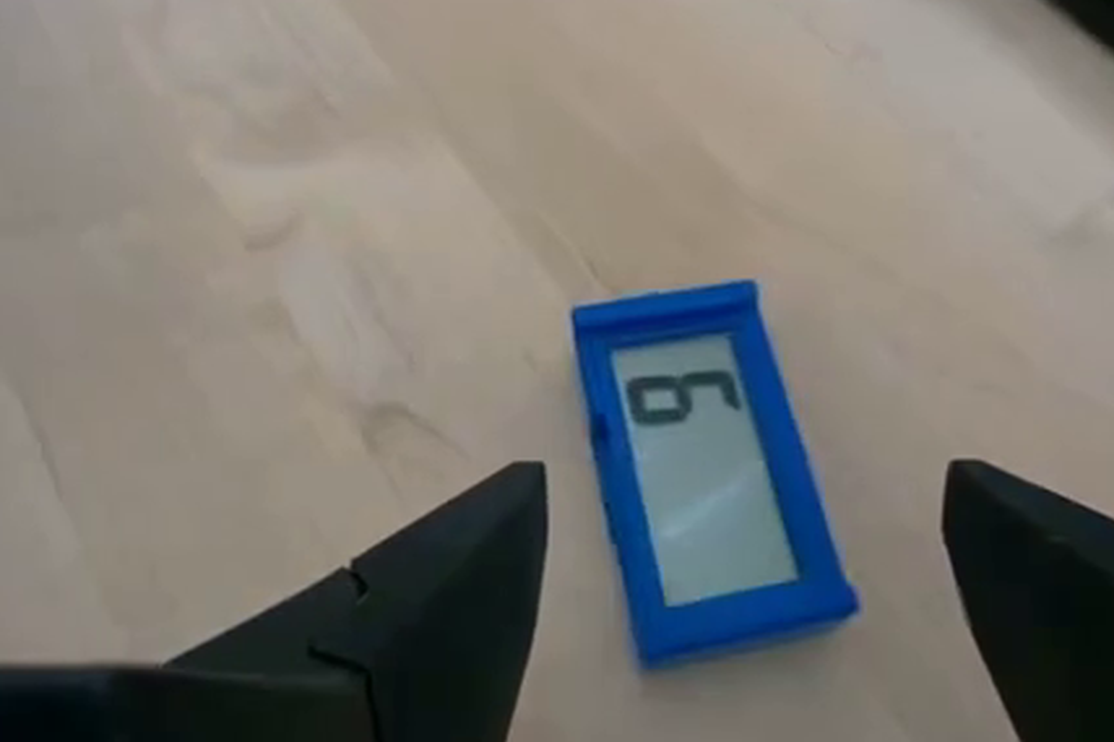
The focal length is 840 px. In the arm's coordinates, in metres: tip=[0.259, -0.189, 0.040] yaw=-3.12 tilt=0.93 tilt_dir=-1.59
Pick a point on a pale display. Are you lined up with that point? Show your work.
Pale display: at (711, 475)
Where the gripper would land if lowered vertically: (714, 576)
Error right in the picture ≈ -0.001 m
Error up in the picture ≈ 0.018 m
Picture right, in the arm's axes = (cos(yaw), sin(yaw)) = (cos(-3.12), sin(-3.12)) = (-1.000, -0.022)
Picture up, in the arm's axes = (-sin(yaw), cos(yaw)) = (0.022, -1.000)
Move = error right × picture right + error up × picture up = -0.001 × (-1.000, -0.022) + 0.018 × (0.022, -1.000) = (0.001, -0.018) m
Target = tip + move = (0.259, -0.189) + (0.001, -0.018) = (0.260, -0.207) m
Distance to move = √(0.001² + (-0.018)²) = 0.018 m
Lined up (within 0.02 m)? 0.018 < 0.02, so yes
